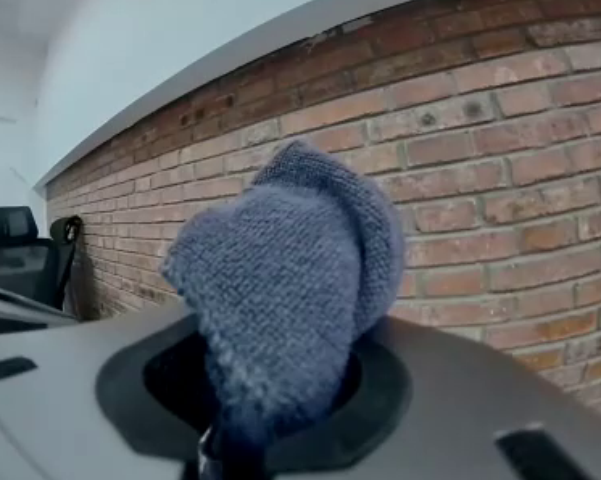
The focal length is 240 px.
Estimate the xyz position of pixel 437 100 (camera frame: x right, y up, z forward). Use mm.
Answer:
(264, 237, 378)

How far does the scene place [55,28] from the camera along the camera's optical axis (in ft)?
3.616

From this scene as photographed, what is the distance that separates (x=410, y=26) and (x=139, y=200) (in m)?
1.000

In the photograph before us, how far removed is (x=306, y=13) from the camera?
32.5 centimetres

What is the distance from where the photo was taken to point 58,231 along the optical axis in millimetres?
1018

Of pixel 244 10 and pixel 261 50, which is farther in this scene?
pixel 261 50

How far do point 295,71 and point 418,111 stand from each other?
0.942ft

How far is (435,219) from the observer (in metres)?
0.425

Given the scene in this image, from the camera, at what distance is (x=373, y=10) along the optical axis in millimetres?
332

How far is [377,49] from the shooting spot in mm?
392

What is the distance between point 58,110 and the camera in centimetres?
93.5

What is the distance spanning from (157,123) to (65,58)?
1419mm

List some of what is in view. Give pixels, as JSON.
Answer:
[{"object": "blue-grey knitted cloth", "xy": [289, 276]}]

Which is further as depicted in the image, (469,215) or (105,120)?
(105,120)

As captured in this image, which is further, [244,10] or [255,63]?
[255,63]

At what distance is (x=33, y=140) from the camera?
1432mm

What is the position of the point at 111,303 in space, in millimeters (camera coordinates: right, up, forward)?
(-910, -374, 1030)

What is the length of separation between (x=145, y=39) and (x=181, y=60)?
265 mm
